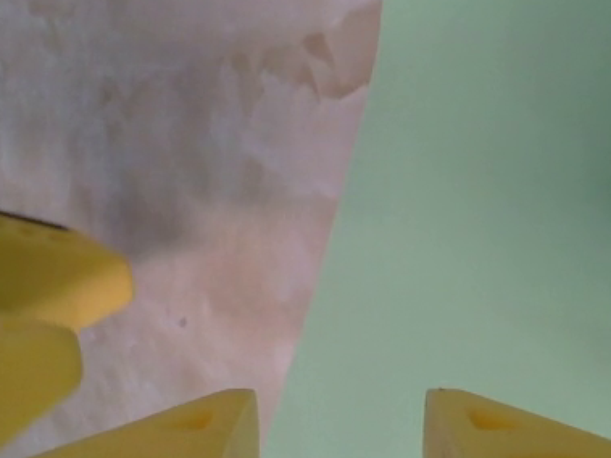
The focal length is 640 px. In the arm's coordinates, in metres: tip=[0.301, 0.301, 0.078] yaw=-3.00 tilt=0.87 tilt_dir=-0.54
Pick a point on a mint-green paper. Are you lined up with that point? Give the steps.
Mint-green paper: pixel (598, 34)
Where the gripper would land if lowered vertically: (546, 344)
Error right in the image ≈ 0.015 m
Error up in the image ≈ 0.069 m
Image right, in the arm's axes = (cos(yaw), sin(yaw)) = (cos(-3.00), sin(-3.00)) = (-0.990, -0.141)
Image up, in the arm's axes = (-sin(yaw), cos(yaw)) = (0.141, -0.990)
Move = error right × image right + error up × image up = 0.015 × (-0.990, -0.141) + 0.069 × (0.141, -0.990) = (-0.005, -0.070) m
New position = tip + move = (0.301, 0.301) + (-0.005, -0.070) = (0.296, 0.231) m
Distance to move = √((-0.005)² + (-0.070)²) = 0.070 m
Lined up (within 0.02 m)? 0.070 ≥ 0.02, so no
